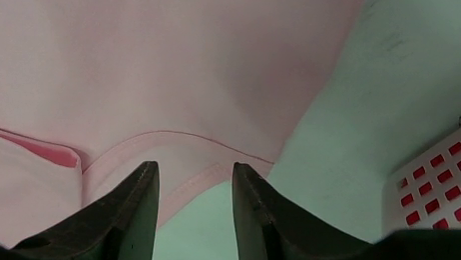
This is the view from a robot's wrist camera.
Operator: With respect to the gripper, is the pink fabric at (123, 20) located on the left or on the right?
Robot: left
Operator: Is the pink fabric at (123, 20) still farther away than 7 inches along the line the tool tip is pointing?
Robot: no
